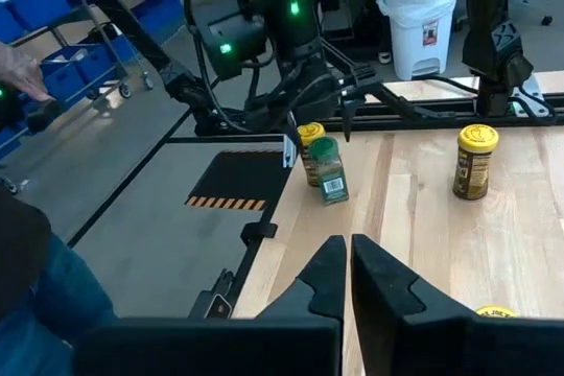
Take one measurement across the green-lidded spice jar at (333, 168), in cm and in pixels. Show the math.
True size ~ 4.1 cm
Edge pixels: (316, 173), (343, 166)
Size in the image = sqrt((343 - 316)**2 + (173 - 166)**2) = 28 px
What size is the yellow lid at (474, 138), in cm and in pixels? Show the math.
True size ~ 4.9 cm
Edge pixels: (459, 138), (498, 138)
Size in the image = 498 - 459 = 39 px
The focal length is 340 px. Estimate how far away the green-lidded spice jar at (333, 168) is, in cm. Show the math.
Distance from the camera = focal length * true size / size in the image = 340 * 4.1 / 28 = 49.8 cm
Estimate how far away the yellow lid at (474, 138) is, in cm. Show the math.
Distance from the camera = focal length * true size / size in the image = 340 * 4.9 / 39 = 42.7 cm
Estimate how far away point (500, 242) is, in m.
0.446
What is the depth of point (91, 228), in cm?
197.0
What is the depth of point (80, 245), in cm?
187.7
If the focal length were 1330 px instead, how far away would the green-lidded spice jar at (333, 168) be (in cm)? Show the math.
Distance from the camera = focal length * true size / size in the image = 1330 * 4.1 / 28 = 194.7 cm
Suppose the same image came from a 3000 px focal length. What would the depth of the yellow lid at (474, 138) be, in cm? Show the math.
Distance from the camera = focal length * true size / size in the image = 3000 * 4.9 / 39 = 376.9 cm
